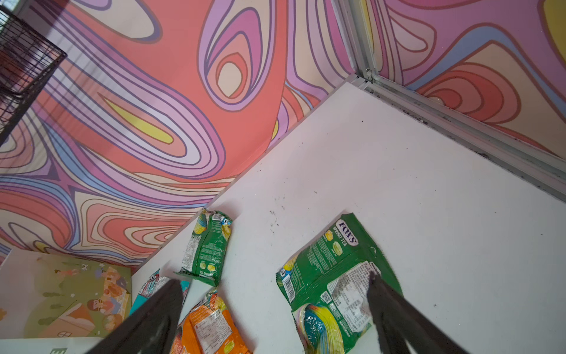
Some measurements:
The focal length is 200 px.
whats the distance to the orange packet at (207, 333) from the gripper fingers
~13.3 inches
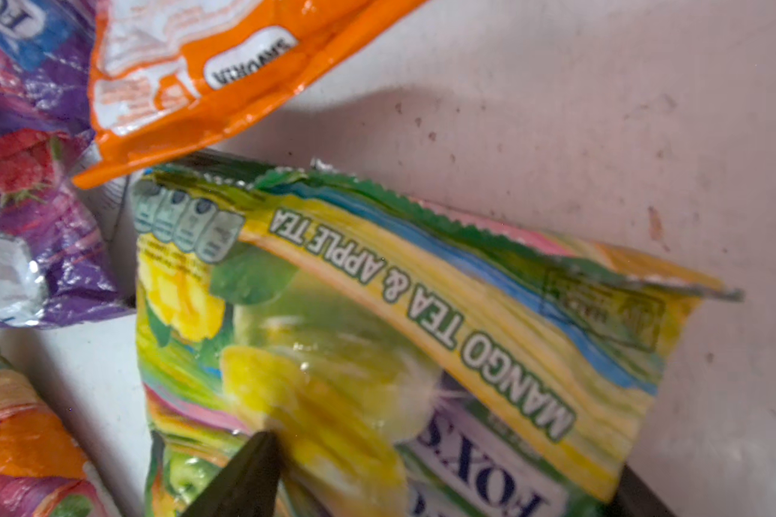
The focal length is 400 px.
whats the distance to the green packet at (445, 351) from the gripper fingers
~1.5 inches
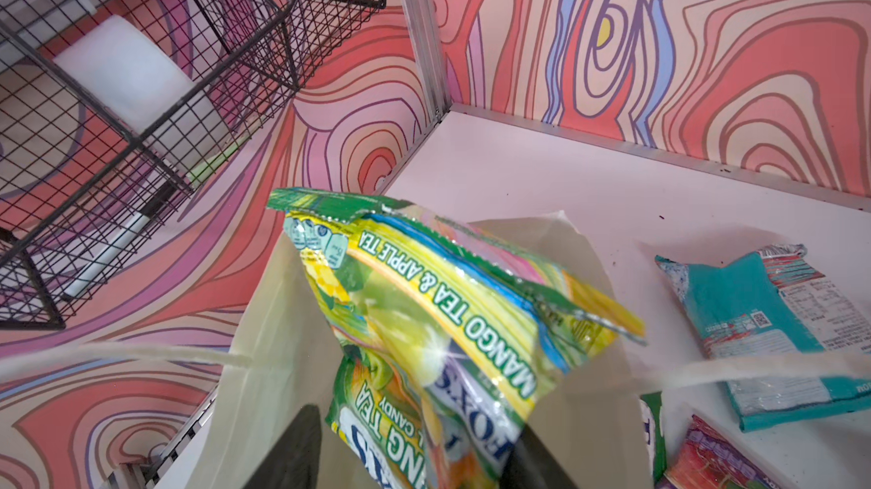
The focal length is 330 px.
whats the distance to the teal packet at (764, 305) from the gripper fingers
~14.8 inches
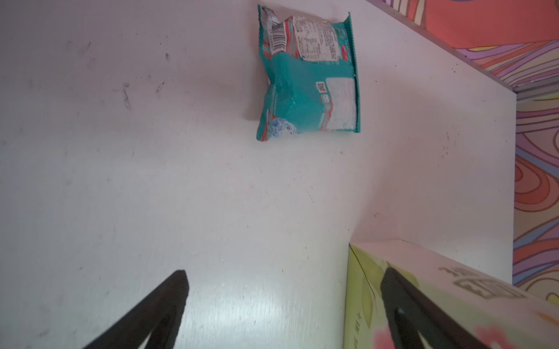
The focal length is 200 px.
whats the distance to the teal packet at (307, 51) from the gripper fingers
~8.3 inches
